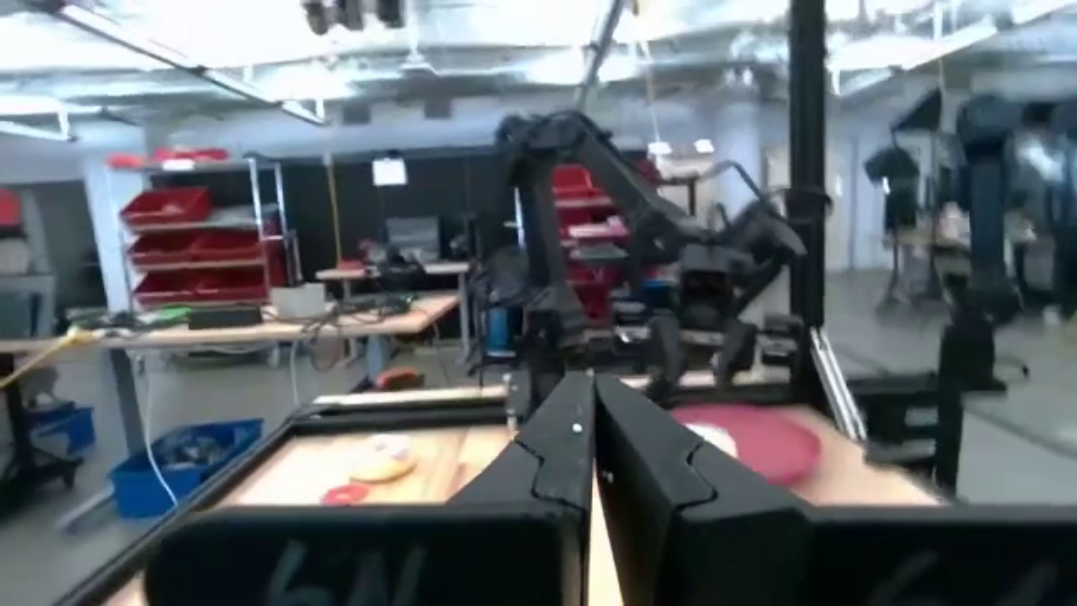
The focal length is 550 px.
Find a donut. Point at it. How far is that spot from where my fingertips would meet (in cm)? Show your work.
Where the fingertips would meet: pixel (593, 404), depth ≈ 11.0 cm
Donut: pixel (387, 462), depth ≈ 60.4 cm
Forward = object depth − fingertip depth = 60.4 − 11.0 = 49.4 cm
Right of the fingertips ≈ -18.2 cm
Down from the fingertips ≈ 15.1 cm
Total distance = √(forward² + right² + down²) = √(49.4² + (-18.2)² + 15.1²) = 54.8 cm
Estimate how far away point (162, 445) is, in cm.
243.0
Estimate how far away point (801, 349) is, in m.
0.739
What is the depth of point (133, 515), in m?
2.247
